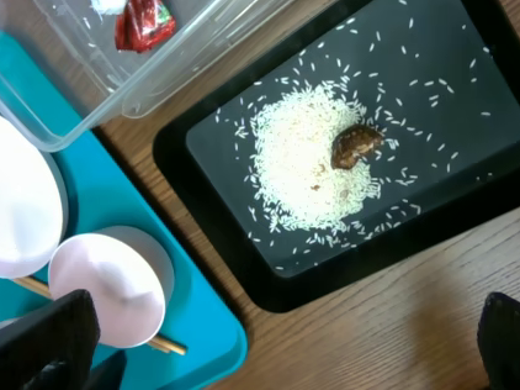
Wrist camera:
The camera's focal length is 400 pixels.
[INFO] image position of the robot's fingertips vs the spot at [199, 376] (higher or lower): higher
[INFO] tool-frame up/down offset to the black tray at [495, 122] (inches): 0.9 down
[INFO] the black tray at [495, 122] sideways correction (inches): 6.2 to the right
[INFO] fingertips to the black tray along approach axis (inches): 8.5
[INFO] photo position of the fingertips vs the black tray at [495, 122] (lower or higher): lower
